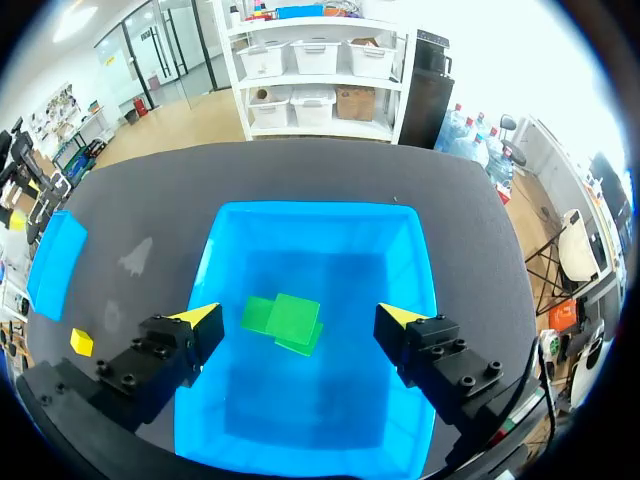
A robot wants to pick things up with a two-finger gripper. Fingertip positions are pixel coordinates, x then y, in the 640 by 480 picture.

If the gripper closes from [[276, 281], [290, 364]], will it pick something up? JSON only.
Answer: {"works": true}

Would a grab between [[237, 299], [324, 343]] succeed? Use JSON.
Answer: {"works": false, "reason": "blocked"}

